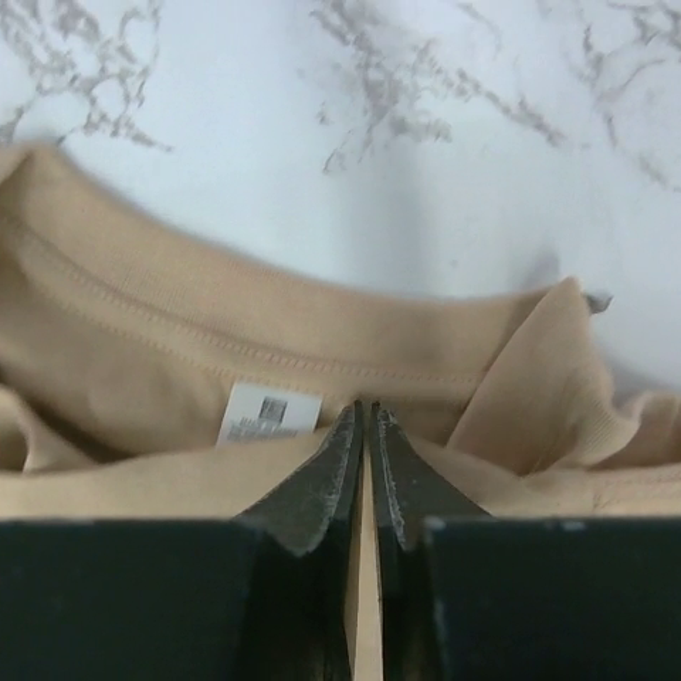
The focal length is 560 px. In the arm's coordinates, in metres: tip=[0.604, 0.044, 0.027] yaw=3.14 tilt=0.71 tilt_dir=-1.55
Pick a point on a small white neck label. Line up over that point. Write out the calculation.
Small white neck label: pixel (260, 412)
Going straight down, the gripper lands at: (366, 414)
Offset right in the picture ≈ -0.028 m
Offset up in the picture ≈ 0.001 m
Picture right, in the arm's axes = (cos(yaw), sin(yaw)) = (cos(3.14), sin(3.14)) = (-1.000, 0.002)
Picture up, in the arm's axes = (-sin(yaw), cos(yaw)) = (-0.002, -1.000)
Move = offset right · picture right + offset up · picture up = -0.028 · (-1.000, 0.002) + 0.001 · (-0.002, -1.000) = (0.028, -0.001) m
Goal = tip + move = (0.604, 0.044) + (0.028, -0.001) = (0.632, 0.043) m
Distance to move = √(0.028² + (-0.001)²) = 0.028 m
Lined up before the move (within 0.02 m)? 0.028 ≥ 0.02, so no
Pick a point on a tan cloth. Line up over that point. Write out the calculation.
Tan cloth: pixel (90, 334)
Going straight down, the gripper lands at: (366, 414)
Offset right in the picture ≈ -0.074 m
Offset up in the picture ≈ 0.023 m
Picture right, in the arm's axes = (cos(yaw), sin(yaw)) = (cos(3.14), sin(3.14)) = (-1.000, 0.002)
Picture up, in the arm's axes = (-sin(yaw), cos(yaw)) = (-0.002, -1.000)
Move = offset right · picture right + offset up · picture up = -0.074 · (-1.000, 0.002) + 0.023 · (-0.002, -1.000) = (0.074, -0.023) m
Goal = tip + move = (0.604, 0.044) + (0.074, -0.023) = (0.678, 0.021) m
Distance to move = √(0.074² + (-0.023)²) = 0.077 m
Lined up before the move (within 0.02 m)? 0.077 ≥ 0.02, so no
